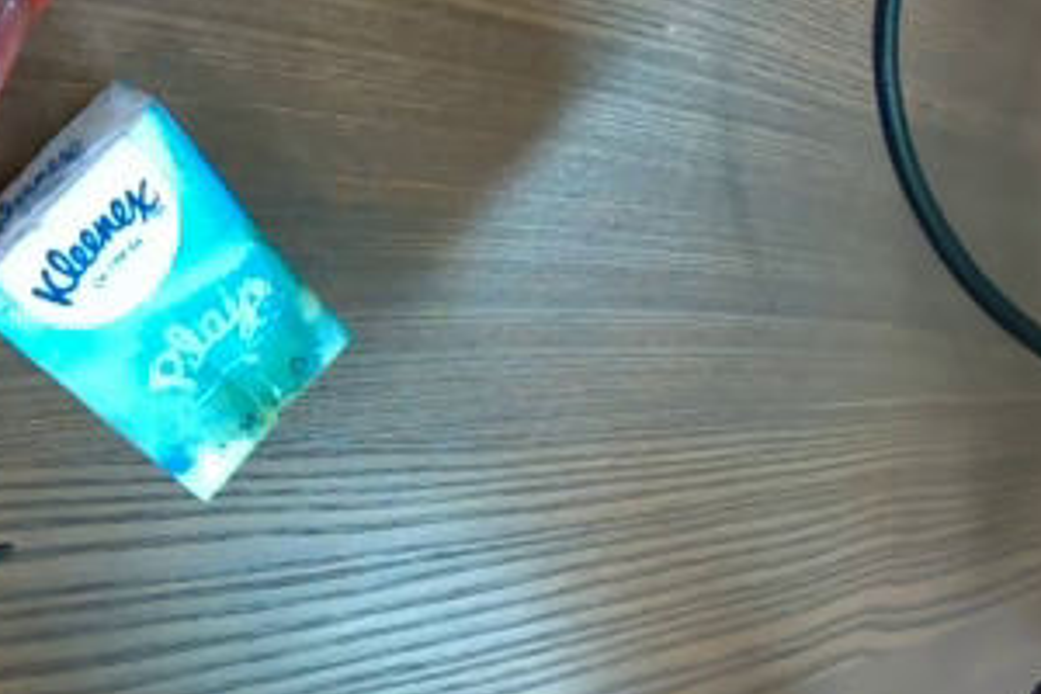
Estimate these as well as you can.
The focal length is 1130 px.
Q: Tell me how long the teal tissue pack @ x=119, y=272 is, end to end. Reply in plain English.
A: close to 7.2cm
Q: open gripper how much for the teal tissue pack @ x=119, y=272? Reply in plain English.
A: 4.8cm
